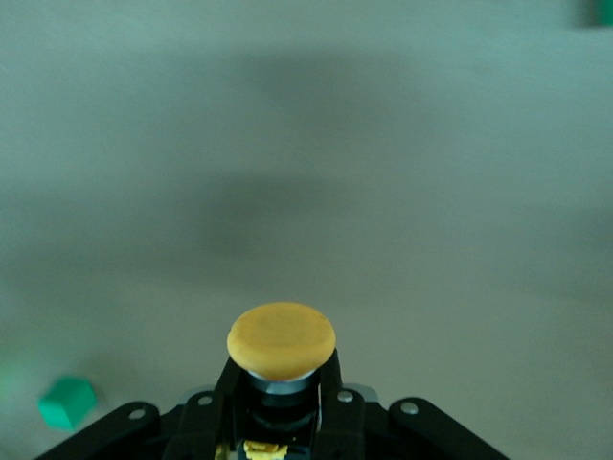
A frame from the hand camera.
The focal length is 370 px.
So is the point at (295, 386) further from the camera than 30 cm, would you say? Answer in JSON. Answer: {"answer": false}
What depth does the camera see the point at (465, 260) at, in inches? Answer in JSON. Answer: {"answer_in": 13.9}
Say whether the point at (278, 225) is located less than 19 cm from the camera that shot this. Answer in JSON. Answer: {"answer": false}
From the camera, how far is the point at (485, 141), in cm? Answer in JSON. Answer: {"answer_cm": 30.5}
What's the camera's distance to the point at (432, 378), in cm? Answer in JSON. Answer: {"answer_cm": 42.1}
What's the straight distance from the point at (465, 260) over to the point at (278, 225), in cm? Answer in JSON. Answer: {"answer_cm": 18.5}
